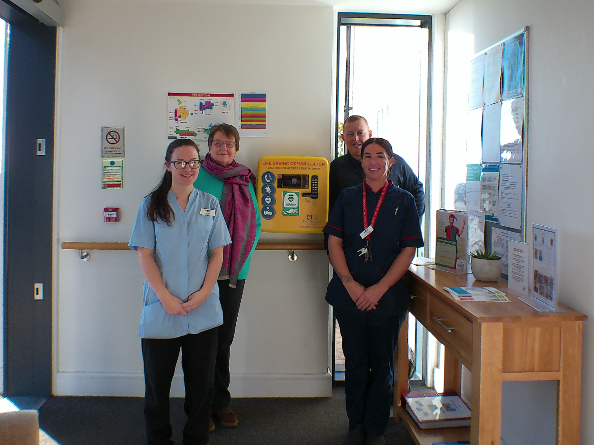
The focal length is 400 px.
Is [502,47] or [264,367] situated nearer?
[502,47]

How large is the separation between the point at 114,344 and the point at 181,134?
149 cm

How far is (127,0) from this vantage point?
2.59 meters

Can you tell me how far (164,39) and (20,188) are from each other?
1352mm

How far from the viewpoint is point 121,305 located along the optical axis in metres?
2.69

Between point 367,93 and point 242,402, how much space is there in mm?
3003

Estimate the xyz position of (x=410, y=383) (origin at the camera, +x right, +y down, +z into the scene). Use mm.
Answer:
(836, 1191, 3005)

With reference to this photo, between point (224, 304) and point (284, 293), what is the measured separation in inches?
22.6

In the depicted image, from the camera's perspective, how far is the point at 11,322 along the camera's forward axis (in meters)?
2.60

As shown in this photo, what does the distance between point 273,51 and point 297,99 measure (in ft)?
1.14

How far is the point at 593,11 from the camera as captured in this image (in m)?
1.60

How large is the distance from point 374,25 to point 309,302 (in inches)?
80.2

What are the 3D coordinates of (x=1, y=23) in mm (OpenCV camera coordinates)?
(-1869, -1258, 2480)

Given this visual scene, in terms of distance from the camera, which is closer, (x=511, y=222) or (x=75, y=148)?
(x=511, y=222)

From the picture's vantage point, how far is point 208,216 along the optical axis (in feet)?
6.44

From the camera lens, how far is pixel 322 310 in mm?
2778

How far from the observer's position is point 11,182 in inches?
101

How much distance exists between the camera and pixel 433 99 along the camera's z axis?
290 centimetres

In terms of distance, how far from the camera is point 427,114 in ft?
9.77

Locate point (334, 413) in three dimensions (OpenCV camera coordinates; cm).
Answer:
(23, 121, 255)
